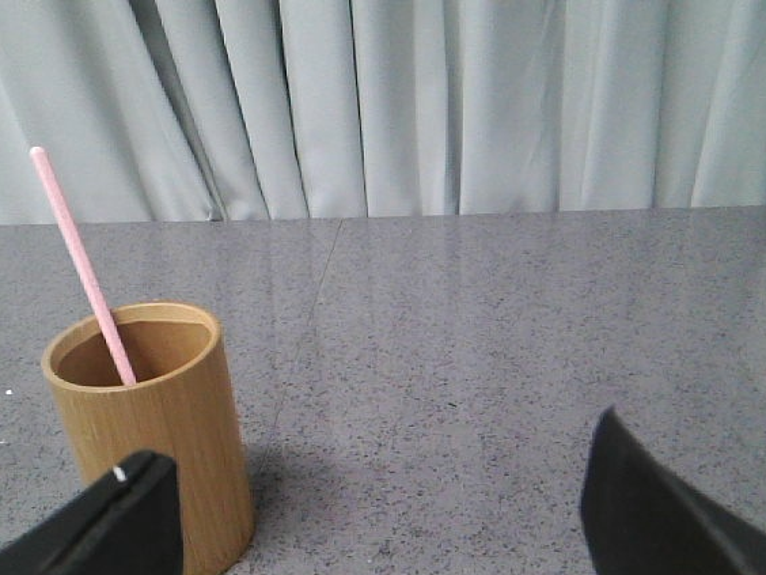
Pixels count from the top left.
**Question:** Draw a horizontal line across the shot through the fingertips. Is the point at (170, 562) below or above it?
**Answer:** below

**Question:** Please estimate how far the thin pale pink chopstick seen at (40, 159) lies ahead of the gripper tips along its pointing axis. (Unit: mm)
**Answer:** 238

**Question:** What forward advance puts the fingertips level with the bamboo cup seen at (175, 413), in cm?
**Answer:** 16.9

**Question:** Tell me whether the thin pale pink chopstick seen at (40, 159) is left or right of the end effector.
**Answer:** left

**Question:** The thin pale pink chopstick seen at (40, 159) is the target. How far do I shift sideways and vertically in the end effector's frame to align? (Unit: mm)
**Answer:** 164 to the left, 24 up

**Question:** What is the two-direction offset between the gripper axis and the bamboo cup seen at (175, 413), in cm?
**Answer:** 8.9 to the left, 7.9 down

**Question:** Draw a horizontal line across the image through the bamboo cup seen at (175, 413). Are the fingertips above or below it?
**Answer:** below

